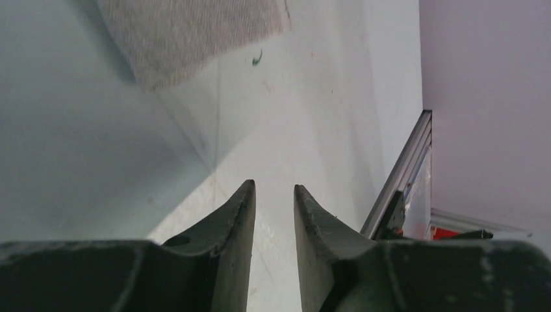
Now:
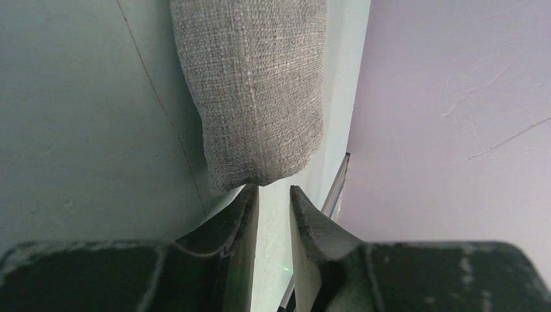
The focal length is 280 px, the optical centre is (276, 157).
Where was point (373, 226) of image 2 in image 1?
[480, 193]
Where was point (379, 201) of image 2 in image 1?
[480, 161]
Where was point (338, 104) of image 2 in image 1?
[382, 45]
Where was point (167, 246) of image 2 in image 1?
on the gripper
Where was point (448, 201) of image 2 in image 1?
out of view
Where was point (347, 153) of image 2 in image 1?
[427, 111]
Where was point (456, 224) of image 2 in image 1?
out of view
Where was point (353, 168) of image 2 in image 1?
[440, 127]
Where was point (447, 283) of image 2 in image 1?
on the gripper
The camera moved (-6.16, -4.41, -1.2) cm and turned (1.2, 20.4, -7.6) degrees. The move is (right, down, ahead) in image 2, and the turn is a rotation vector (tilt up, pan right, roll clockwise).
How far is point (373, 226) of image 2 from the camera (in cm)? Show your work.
Match in image 1: (480, 193)
Lens distortion: small
With the camera's turn undone = (480, 193) rotated by (-1.2, -20.4, 7.6) degrees = (350, 209)
Disparity in x = 350 - 373 = -23 px
Pixels from centre = 350 - 276 = 74 px
Depth = (focal length * move right - pixels from centre * move ahead) / disparity = (280 * (-6.16) - 74 * (-1.2)) / (-23) = (-1724.8 - (-88.8)) / (-23) = -1636 / (-23) = 71.1 cm
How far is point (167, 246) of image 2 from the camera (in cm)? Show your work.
Match in image 1: it moves with the camera, so can't triangulate
Depth by eye ≈ 3.4 cm
